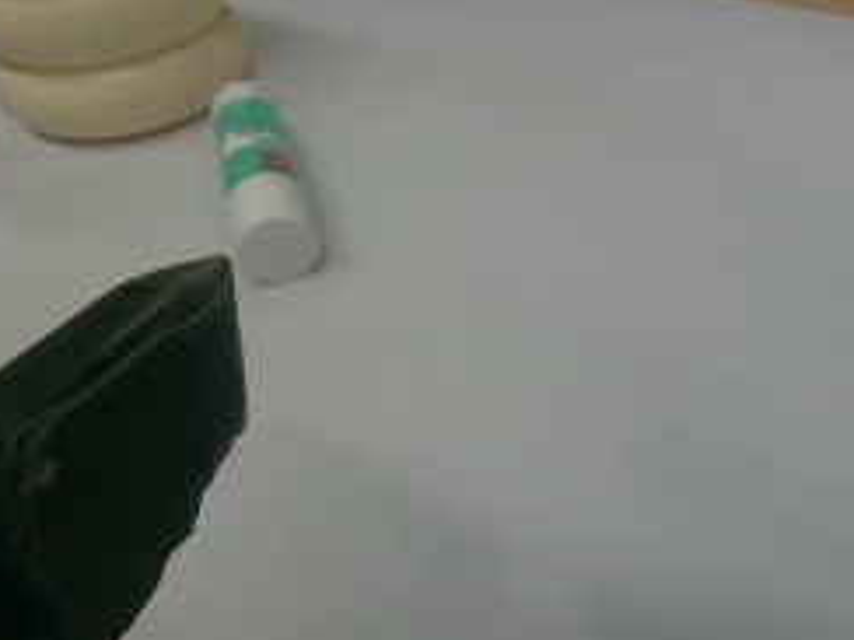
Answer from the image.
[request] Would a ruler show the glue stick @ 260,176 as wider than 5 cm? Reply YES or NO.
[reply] NO
